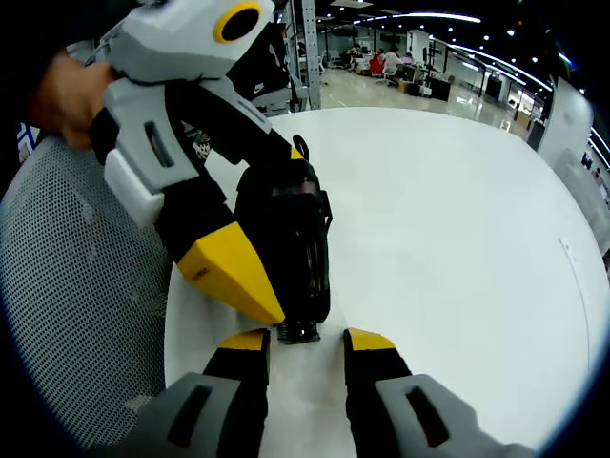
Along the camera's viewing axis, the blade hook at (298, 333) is 4.4 inches out.
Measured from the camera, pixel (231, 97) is 4.3 inches away.
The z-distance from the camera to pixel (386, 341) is 3.5 inches.
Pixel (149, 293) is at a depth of 5.9 inches.
